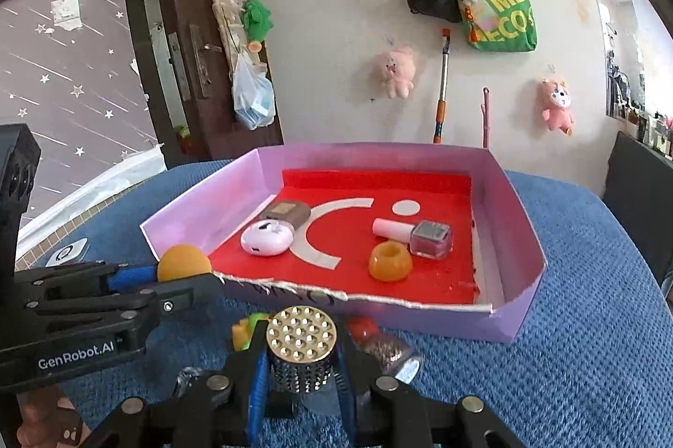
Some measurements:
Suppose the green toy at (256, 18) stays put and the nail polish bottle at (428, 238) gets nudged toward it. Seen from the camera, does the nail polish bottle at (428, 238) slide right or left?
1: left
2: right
1
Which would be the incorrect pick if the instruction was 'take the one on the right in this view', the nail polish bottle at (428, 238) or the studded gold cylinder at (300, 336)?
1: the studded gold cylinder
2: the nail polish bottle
1
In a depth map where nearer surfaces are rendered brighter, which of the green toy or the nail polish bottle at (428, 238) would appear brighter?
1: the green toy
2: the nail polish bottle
2
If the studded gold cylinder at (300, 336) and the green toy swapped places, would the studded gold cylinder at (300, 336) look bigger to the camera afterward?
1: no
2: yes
1
